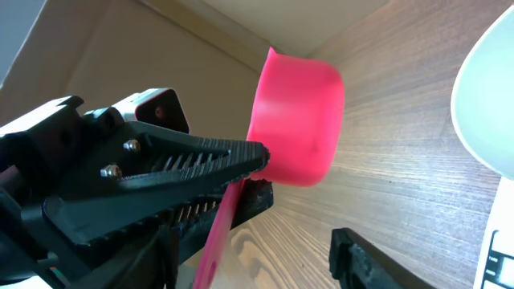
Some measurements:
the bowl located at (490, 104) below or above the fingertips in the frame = Above
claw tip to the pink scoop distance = 6cm
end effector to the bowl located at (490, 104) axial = 12cm
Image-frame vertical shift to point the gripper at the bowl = Up
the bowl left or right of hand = Right
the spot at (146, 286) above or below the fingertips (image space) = Below
